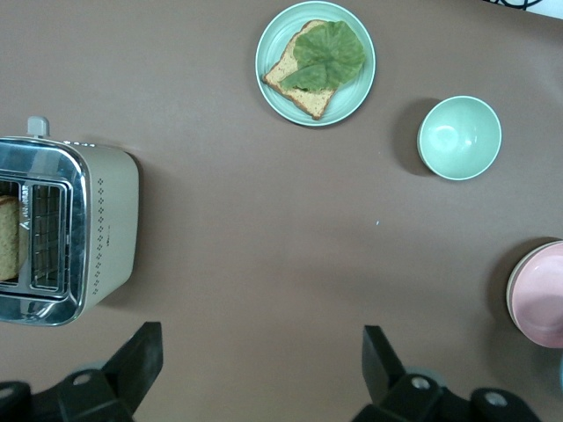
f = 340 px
Q: Does the spot at (410,374) appear deeper in the image than the spot at (94,66)?
A: No.
Q: In the actual world, the spot at (478,338) is how far from the spot at (492,69)?
A: Approximately 19.4 inches.
Q: Need depth of the spot at (352,206) from the camera.
A: Approximately 24.1 inches.
Q: what's the real distance the spot at (410,374) to the spot at (94,66)
A: Approximately 26.4 inches.
Q: what depth is the spot at (163,170) at
A: Approximately 23.8 inches.
Q: Depth estimate for the spot at (492,69), please.
A: Approximately 23.0 inches.
Q: camera to the spot at (146,176) distance pls
A: Approximately 23.8 inches.
